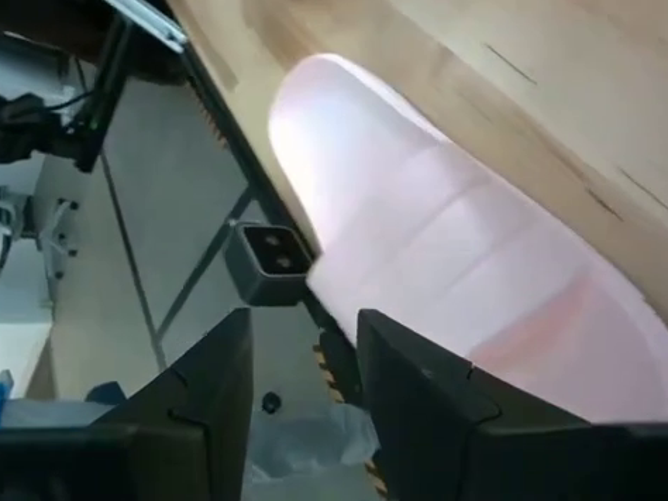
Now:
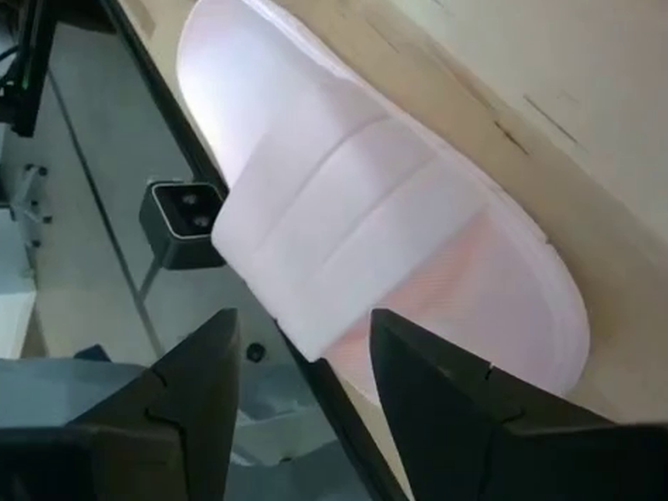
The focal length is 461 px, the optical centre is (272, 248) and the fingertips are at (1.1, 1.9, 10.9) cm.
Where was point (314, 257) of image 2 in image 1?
[416, 302]
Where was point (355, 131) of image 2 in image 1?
[464, 193]
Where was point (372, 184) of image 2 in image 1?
[478, 240]
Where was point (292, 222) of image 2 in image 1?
[397, 269]
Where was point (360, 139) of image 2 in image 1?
[468, 199]
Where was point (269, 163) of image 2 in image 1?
[377, 214]
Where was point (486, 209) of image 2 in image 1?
[588, 269]
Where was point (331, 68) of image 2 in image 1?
[434, 134]
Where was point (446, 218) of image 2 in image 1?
[550, 274]
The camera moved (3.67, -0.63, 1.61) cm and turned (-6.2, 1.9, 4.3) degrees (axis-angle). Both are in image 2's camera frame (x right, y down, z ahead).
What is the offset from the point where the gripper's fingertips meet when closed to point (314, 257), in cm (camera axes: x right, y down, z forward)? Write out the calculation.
Same point in image 1: (416, 302)
Lens distortion: small
Corrected for the turn = (416, 302) rotated by (6.2, -1.9, -4.3) degrees = (400, 241)
Parallax in x = 400 - 314 = 86 px
Pixels from centre = 400 - 272 = 128 px
Depth = (focal length * move right - pixels from centre * move ahead) / parallax = (461 * 3.67 - 128 * 1.61) / 86 = (1691.87 - 206.08) / 86 = 1485.79 / 86 = 17.3 cm
Right of the camera = (x - centre x) * depth / focal length = (314 - 272) * 17.3 / 461 = 1.6 cm
Down from the camera = (y - centre y) * depth / focal length = (257 - 248) * 17.3 / 461 = 0.3 cm
Offset = (right, down, depth) - fingertips = (1.6, 0.3, 17.3) - (1.1, 1.9, 10.9) = (0.5, -1.6, 6.4) cm
Would the fingertips close on that exact spot? no
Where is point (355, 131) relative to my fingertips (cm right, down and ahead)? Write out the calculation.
Same point in image 1: (464, 193)
Lens distortion: small
Corrected for the turn = (464, 193) rotated by (6.2, -1.9, -4.3) degrees = (443, 129)
Parallax in x = 443 - 355 = 88 px
Pixels from centre = 443 - 272 = 171 px
Depth = (focal length * move right - pixels from centre * move ahead) / parallax = (461 * 3.67 - 171 * 1.61) / 88 = (1691.87 - 275.31) / 88 = 1416.56 / 88 = 16.1 cm
Right of the camera = (x - centre x) * depth / focal length = (355 - 272) * 16.1 / 461 = 2.9 cm
Down from the camera = (y - centre y) * depth / focal length = (131 - 248) * 16.1 / 461 = -4.1 cm
Offset = (right, down, depth) - fingertips = (2.9, -4.1, 16.1) - (1.1, 1.9, 10.9) = (1.8, -6.0, 5.2) cm
Would the fingertips close on that exact spot? no
